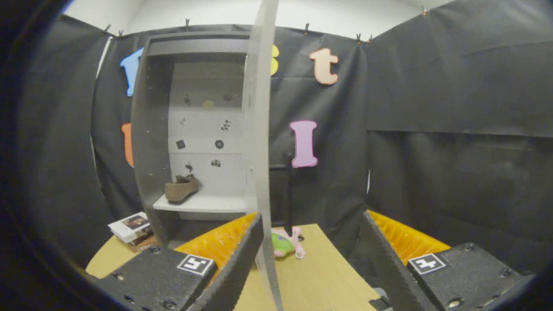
Say which is more distant from the camera: the shoe cabinet near x=155, y=117 or pixel x=333, y=145. -> pixel x=333, y=145
I need to know: is the tabletop near x=314, y=282 over 300 millimetres from the camera? (yes/no) -> yes
Pixel x=310, y=132: how much farther than pixel x=195, y=49? A rough figure will do. Say it as you would aloud. -> five hundred eighty-eight millimetres
How far does pixel x=351, y=33 lie from the point of view of this shot? A rough figure will do. Say it as you would aloud. -> one thousand seventy-four millimetres
Pixel x=173, y=219 and pixel x=346, y=110: which of them is farther from the lens? -> pixel x=346, y=110
Where along the depth axis is pixel x=188, y=117, counting from the camera? A rough figure will do. Say it as you would aloud. -> seven hundred eighty-seven millimetres
